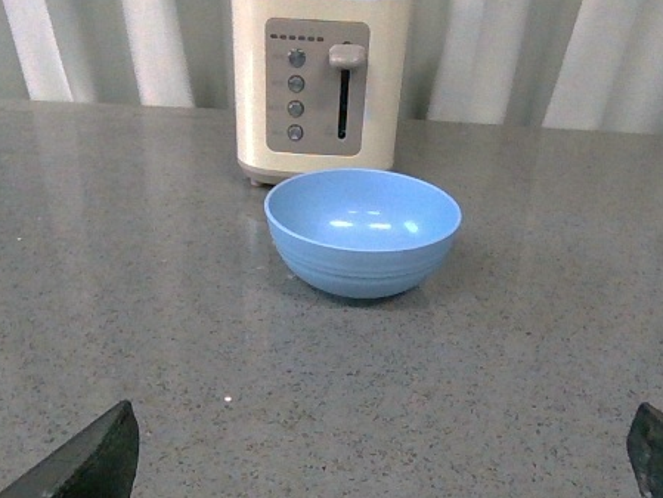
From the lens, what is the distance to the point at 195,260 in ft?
1.47

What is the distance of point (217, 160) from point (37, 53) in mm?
333

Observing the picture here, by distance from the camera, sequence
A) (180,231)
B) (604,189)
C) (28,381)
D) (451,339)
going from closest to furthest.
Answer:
1. (28,381)
2. (451,339)
3. (180,231)
4. (604,189)

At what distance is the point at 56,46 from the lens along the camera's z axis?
0.77m

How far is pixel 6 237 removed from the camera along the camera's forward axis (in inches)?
18.53

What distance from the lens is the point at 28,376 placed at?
1.057ft

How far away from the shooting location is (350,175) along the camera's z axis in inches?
18.47

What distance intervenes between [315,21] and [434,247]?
0.751 feet

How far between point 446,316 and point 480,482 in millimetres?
142

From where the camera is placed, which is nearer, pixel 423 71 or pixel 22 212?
pixel 22 212

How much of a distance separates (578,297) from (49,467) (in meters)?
0.41

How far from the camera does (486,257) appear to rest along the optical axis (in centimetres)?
47.5

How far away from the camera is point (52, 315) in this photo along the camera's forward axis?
1.234ft

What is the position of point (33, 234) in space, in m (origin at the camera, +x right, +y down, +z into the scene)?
(-0.244, -0.012, 0.478)

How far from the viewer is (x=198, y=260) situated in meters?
0.45

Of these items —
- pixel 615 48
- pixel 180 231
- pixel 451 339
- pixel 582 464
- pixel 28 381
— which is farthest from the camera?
pixel 615 48

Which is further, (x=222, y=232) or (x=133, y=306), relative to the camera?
(x=222, y=232)

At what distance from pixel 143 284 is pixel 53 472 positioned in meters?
0.35

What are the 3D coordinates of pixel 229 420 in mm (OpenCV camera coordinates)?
(-53, 89, 299)

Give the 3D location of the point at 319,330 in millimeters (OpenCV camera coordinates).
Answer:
(-8, 52, 376)

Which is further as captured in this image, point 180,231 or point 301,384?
point 180,231

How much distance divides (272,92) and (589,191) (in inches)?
13.50

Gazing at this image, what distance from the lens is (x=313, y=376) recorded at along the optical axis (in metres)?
0.33
